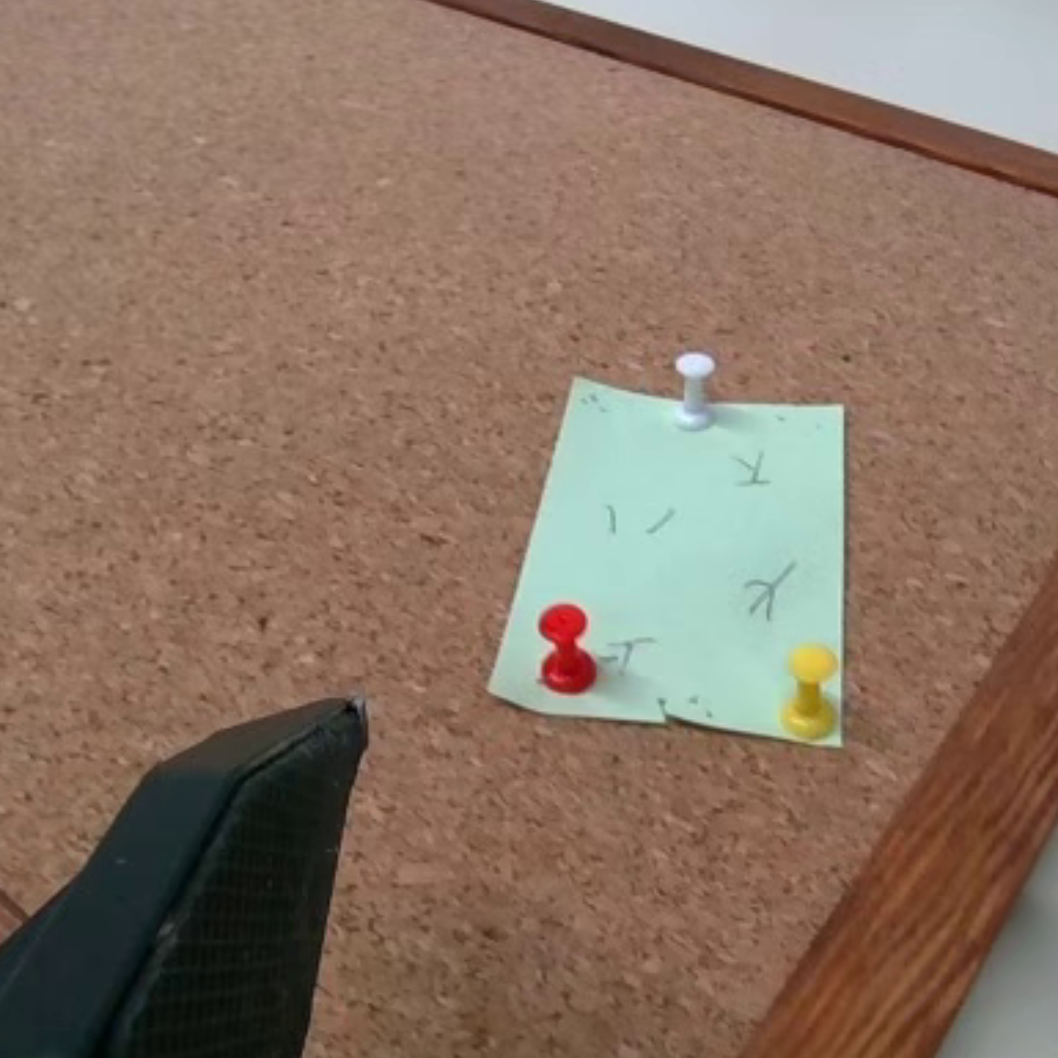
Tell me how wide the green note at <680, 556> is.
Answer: Looks like 5.1cm.
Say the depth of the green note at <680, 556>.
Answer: Depth: 17.4cm.
